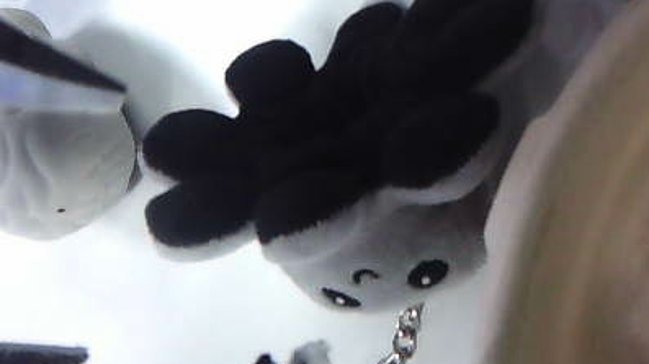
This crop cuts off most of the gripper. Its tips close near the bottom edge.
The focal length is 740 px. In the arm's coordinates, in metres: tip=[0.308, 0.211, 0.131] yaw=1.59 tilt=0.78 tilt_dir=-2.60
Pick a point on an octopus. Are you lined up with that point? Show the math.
Octopus: pixel (357, 126)
Spot straight below the gripper: (448, 284)
Offset right in the picture: about -0.015 m
Offset up in the picture: about 0.032 m
Picture right, in the arm's axes = (cos(yaw), sin(yaw)) = (cos(1.59), sin(1.59)) = (-0.019, 1.000)
Picture up, in the arm's axes = (-sin(yaw), cos(yaw)) = (-1.000, -0.019)
Move = offset right * picture right + offset up * picture up = -0.015 * (-0.019, 1.000) + 0.032 * (-1.000, -0.019) = (-0.032, -0.016) m
Target = tip + move = (0.308, 0.211) + (-0.032, -0.016) = (0.276, 0.195) m
Distance to move = sqrt((-0.032)^2 + (-0.016)^2) = 0.036 m
Lined up (within 0.02 m)? 0.036 >= 0.02, so no
